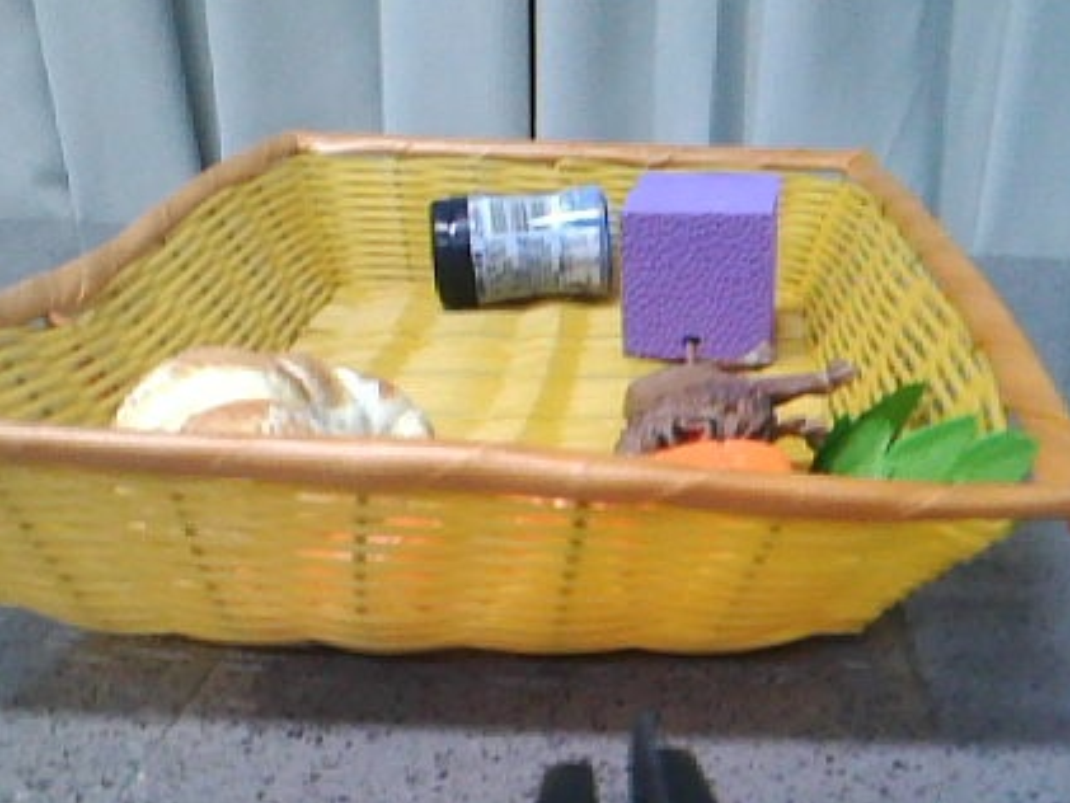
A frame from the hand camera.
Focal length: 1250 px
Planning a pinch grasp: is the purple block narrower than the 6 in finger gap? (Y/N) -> Y
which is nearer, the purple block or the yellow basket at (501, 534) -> The yellow basket is the nearer one.
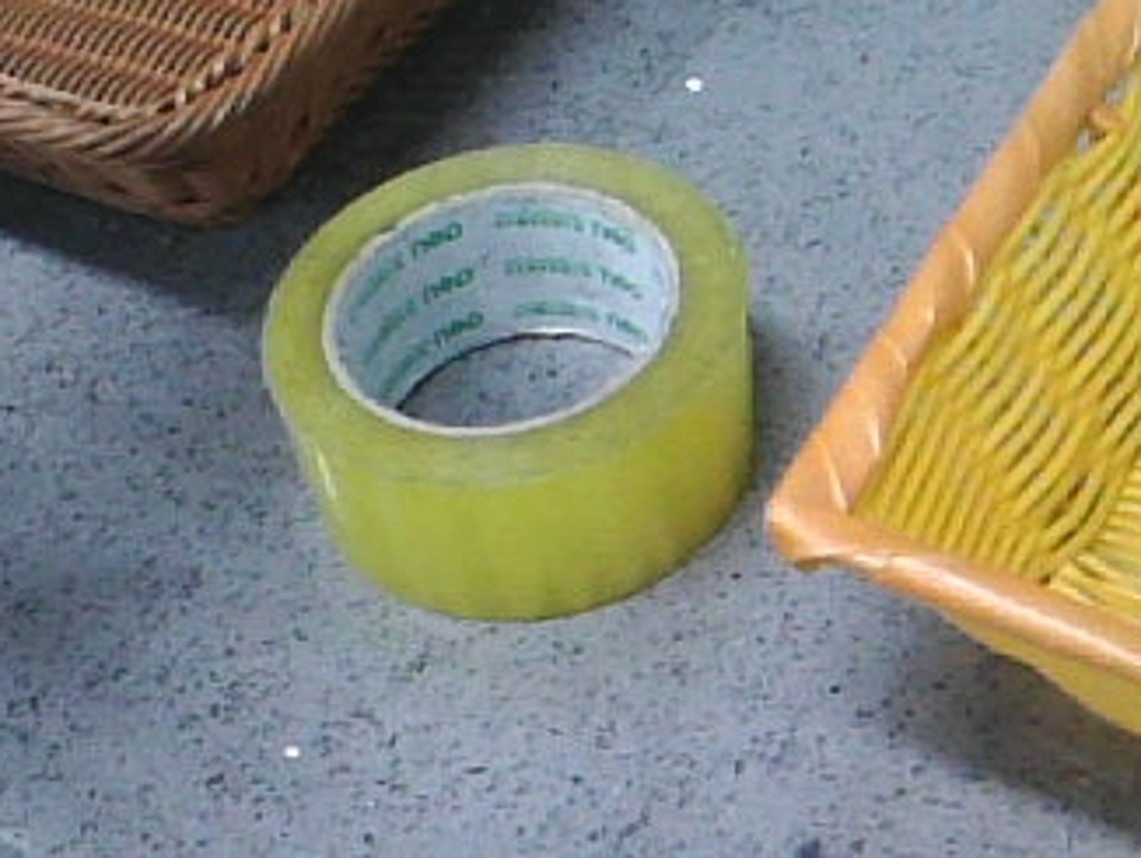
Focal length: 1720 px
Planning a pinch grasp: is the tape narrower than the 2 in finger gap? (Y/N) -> N
